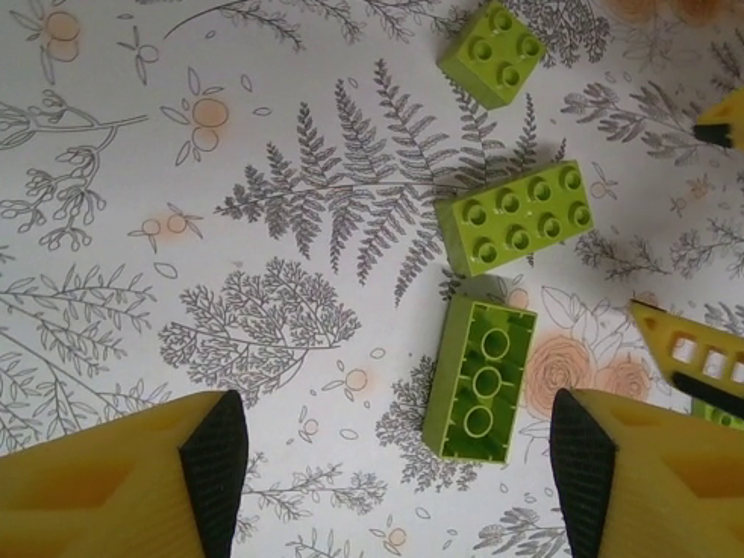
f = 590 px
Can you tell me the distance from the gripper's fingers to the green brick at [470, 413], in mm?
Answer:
165mm
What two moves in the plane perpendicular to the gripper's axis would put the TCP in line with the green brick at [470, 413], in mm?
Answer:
33mm to the right, 115mm down
